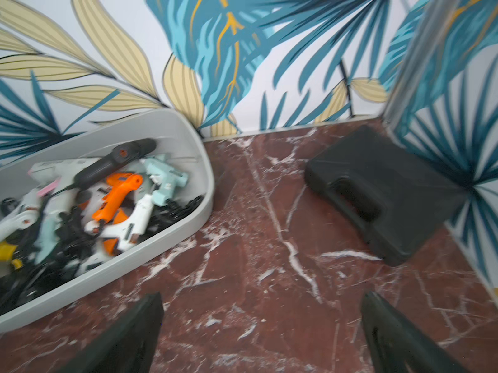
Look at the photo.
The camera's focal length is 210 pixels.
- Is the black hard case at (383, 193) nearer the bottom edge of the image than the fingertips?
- No.
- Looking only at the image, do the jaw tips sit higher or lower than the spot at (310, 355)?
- Higher.
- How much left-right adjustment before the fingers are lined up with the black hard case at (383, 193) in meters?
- 0.222 m to the right.
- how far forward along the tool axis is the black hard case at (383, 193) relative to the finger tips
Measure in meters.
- 0.272 m.
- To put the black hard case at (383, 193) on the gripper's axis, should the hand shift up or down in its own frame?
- Down.
